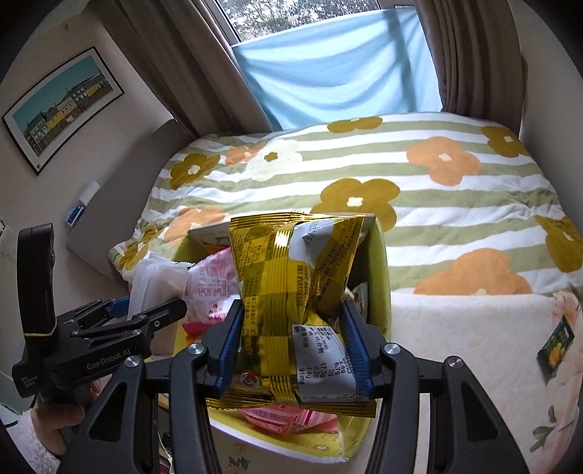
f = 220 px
### Pixel (157,386) — depth? Use metres. Answer in a sentence.
It's roughly 0.06m from the lens.

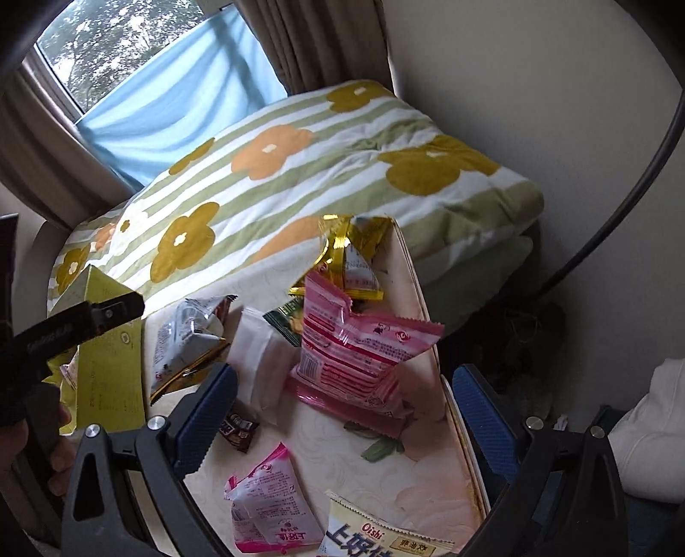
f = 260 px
### Pixel (292,167) — depth? Use metres. Answer in a sentence.
It's roughly 0.66m from the lens.

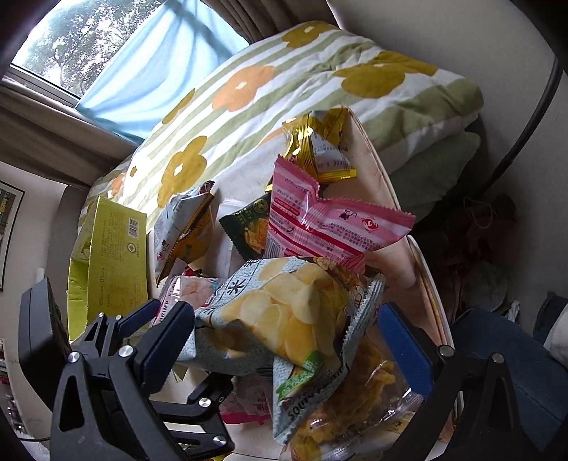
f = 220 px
### Pixel (169,241) — depth? Use metres. Answer in a sentence.
It's roughly 0.21m from the lens.

